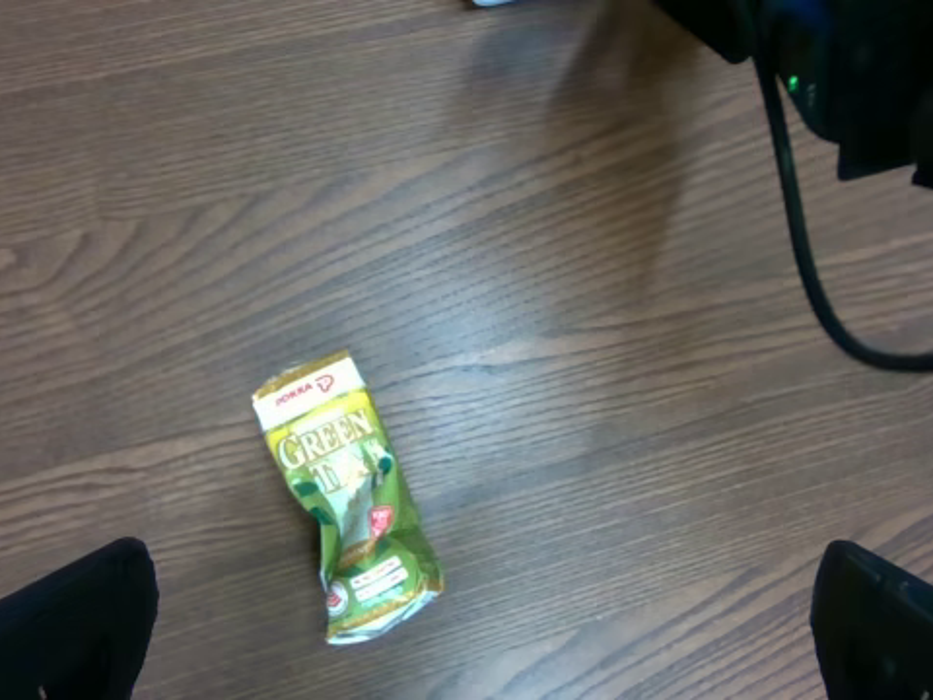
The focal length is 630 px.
claw tip to the green packet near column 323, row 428 distance:
22 centimetres
